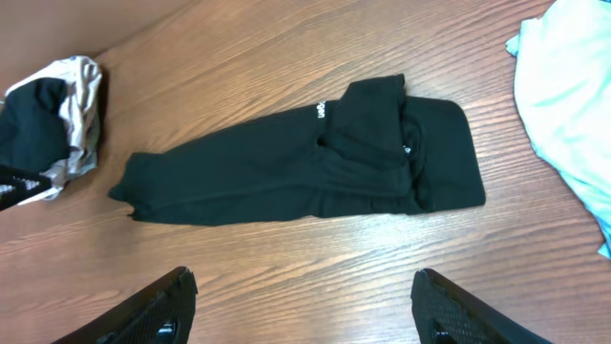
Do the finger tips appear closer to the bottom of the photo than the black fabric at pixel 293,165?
Yes
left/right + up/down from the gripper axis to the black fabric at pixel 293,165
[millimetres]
Left 16 mm and down 114 mm
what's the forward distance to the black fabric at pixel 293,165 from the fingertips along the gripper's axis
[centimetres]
35.2 cm
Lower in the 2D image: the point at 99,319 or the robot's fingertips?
The point at 99,319
